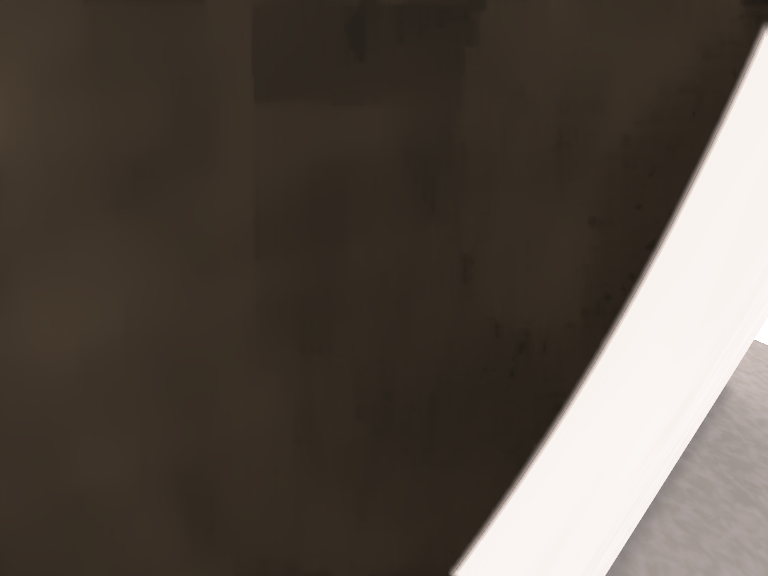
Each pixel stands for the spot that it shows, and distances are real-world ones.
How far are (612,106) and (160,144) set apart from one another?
18.7cm

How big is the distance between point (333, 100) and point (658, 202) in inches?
11.40

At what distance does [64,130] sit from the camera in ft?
0.23

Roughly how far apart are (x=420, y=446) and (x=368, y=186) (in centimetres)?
13.8

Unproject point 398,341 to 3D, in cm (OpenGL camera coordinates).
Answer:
(0.5, -1.8, -16.1)

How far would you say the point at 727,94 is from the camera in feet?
1.03

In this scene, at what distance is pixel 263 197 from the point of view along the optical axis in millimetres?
99

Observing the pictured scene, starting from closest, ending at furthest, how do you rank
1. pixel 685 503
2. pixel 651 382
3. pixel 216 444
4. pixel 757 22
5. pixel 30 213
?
pixel 651 382
pixel 30 213
pixel 216 444
pixel 757 22
pixel 685 503

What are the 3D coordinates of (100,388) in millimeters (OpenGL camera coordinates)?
(-56, -20, -92)

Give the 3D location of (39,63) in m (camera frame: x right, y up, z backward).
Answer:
(-0.048, 0.031, -0.064)

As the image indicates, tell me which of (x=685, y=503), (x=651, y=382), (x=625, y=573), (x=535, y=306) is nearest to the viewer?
(x=651, y=382)

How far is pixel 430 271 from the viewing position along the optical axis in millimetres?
156

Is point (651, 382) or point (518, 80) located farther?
point (518, 80)

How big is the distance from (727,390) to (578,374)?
2085 millimetres

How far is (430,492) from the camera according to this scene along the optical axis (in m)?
0.25

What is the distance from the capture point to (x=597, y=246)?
0.27 metres

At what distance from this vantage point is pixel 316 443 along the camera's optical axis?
0.15 metres

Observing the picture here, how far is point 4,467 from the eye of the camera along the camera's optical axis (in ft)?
0.28

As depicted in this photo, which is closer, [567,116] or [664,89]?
[567,116]

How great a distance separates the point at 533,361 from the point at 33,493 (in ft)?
0.79

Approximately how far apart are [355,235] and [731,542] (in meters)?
1.67

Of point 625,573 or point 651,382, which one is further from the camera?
point 625,573

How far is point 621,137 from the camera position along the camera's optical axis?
0.721 feet
